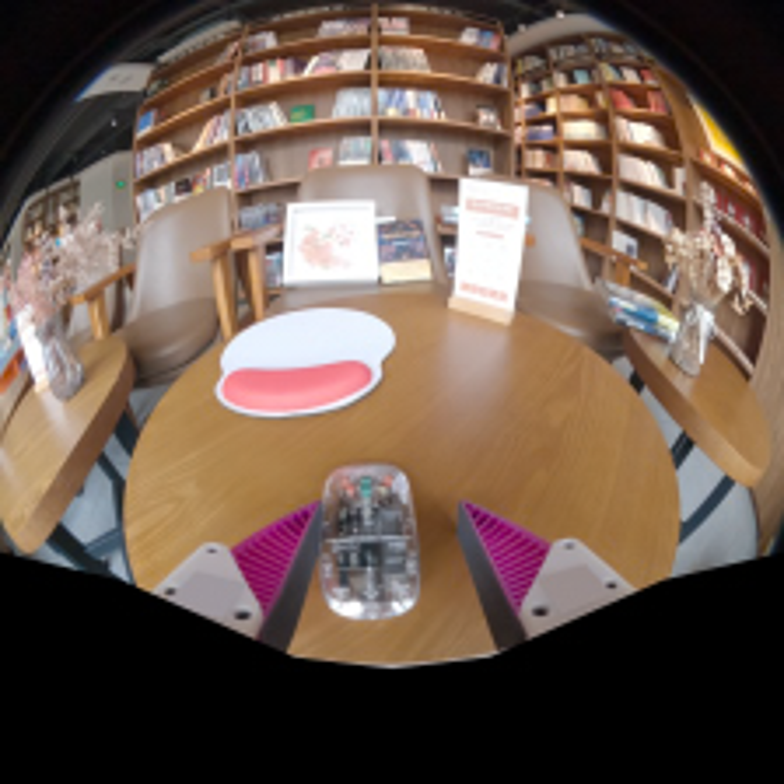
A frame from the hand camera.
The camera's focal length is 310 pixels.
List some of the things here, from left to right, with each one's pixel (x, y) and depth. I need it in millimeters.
- beige leather chair: [169, 320], 763 mm
- white mouse pad: [309, 358], 367 mm
- book: [320, 155], 1560 mm
- white framed picture: [327, 243], 873 mm
- beige leather chair: [400, 190], 901 mm
- book: [404, 253], 893 mm
- book: [477, 159], 1560 mm
- white sign stand: [491, 215], 379 mm
- beige leather chair: [554, 288], 962 mm

